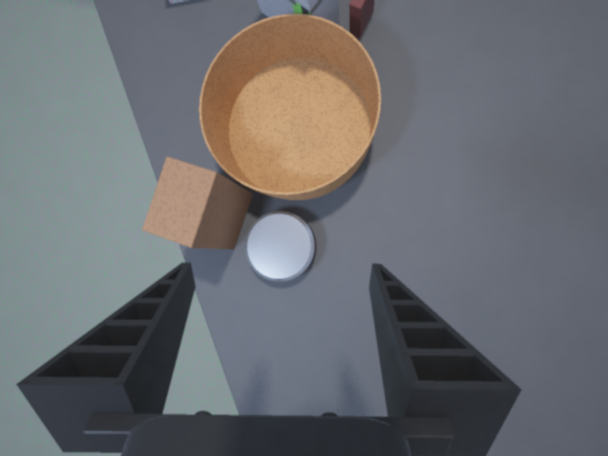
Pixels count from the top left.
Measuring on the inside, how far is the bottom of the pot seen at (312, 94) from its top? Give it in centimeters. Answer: 8.1 cm
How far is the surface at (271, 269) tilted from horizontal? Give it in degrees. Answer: 0°
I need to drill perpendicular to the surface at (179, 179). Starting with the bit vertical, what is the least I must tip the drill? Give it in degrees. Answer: 0°
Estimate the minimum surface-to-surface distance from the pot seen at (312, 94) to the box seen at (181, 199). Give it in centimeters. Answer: 0.4 cm
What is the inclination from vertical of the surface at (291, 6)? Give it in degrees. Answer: 0°
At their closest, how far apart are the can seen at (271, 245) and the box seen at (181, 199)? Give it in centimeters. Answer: 1.8 cm
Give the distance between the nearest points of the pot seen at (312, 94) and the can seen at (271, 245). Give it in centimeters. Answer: 1.5 cm
